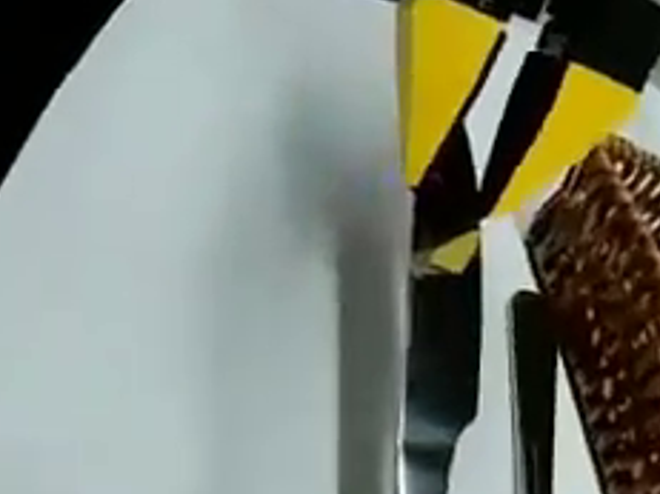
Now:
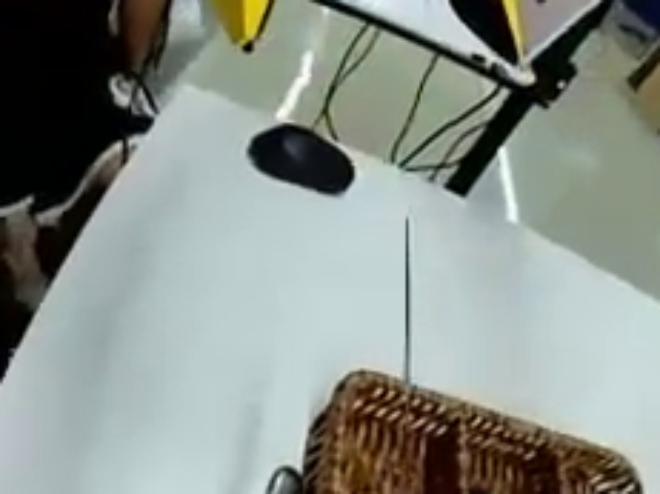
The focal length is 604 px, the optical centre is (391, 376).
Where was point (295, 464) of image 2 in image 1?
[525, 288]
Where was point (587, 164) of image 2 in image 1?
hidden
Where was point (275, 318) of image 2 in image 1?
hidden
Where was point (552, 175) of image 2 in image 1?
hidden
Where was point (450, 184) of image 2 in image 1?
hidden
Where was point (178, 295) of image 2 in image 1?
[269, 81]
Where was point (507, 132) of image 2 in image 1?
out of view
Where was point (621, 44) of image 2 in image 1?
out of view
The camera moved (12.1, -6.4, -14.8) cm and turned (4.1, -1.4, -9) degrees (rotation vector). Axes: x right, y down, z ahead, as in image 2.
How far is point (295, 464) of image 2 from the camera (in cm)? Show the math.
Same point in image 1: (525, 288)
Lens distortion: small
Without the rotation = (525, 288) rotated by (-4.1, 1.4, 9) degrees = (548, 354)
Parallax in x = 548 - 295 = 253 px
Pixels from centre = 548 - 391 = 157 px
Depth = (focal length * move right - pixels from centre * move ahead) / parallax = (604 * 12.1 - 157 * (-14.8)) / 253 = (7308.4 - (-2323.6)) / 253 = 9632 / 253 = 38.1 cm
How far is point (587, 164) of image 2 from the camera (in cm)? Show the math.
Same point in image 1: hidden, so can't triangulate
Depth ~ 324.4 cm
